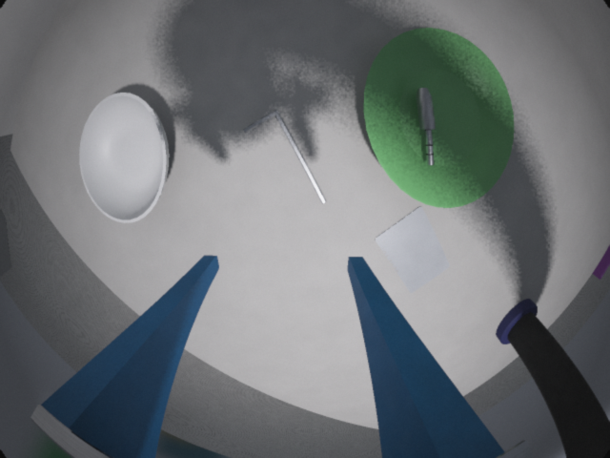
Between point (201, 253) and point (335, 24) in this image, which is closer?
point (335, 24)

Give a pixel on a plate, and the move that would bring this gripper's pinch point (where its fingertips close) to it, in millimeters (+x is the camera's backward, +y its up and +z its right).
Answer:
(458, 111), offset (-54, 118, 145)

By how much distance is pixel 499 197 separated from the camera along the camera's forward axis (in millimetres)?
189

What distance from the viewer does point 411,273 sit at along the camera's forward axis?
0.731 feet

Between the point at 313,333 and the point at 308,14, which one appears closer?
the point at 308,14

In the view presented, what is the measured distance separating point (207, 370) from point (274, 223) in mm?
1624

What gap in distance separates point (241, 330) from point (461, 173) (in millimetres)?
291

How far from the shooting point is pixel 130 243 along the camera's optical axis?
0.706ft

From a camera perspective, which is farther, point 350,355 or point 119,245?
point 350,355

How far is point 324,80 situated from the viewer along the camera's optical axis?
157 millimetres

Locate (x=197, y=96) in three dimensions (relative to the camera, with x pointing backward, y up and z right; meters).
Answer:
(-0.160, 0.110, -0.090)

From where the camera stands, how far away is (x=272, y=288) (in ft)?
0.761

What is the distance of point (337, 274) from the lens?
0.735 feet

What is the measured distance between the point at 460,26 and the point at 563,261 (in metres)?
0.409

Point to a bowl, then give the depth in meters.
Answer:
(124, 157), 0.174 meters

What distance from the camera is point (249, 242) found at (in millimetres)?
212

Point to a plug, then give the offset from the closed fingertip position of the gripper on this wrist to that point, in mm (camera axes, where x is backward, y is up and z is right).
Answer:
(426,120), offset (-48, 98, 104)

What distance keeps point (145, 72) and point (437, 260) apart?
0.344 metres

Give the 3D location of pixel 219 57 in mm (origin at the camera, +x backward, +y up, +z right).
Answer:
(-147, 140, -70)

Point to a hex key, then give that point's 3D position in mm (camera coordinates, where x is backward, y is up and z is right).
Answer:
[293,145], at (-174, 65, -9)

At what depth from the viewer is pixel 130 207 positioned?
0.179 metres
